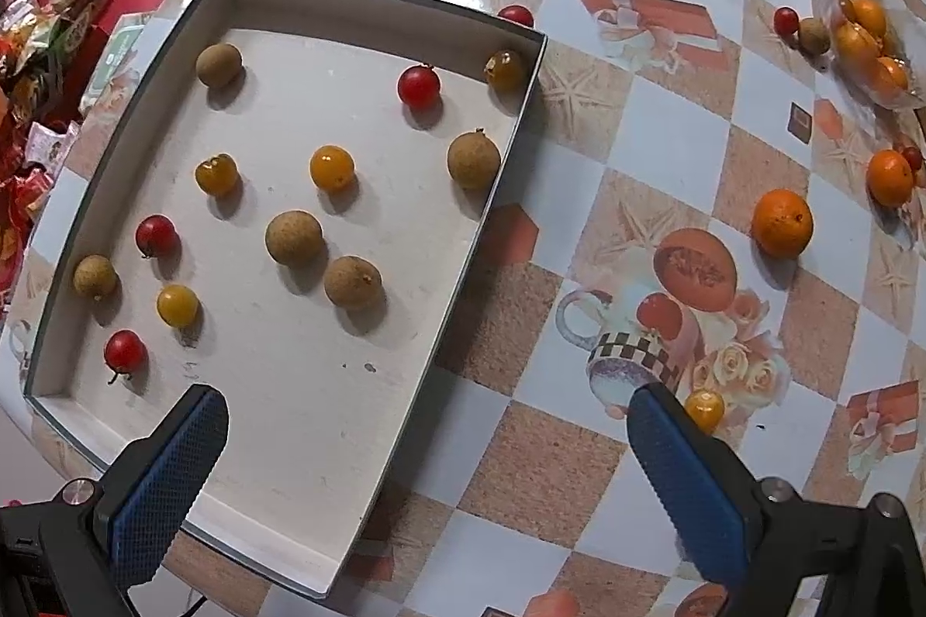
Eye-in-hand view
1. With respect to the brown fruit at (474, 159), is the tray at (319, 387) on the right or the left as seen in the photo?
Left
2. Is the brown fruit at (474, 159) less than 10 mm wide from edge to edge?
No
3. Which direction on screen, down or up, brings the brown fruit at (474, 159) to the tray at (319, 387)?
Down
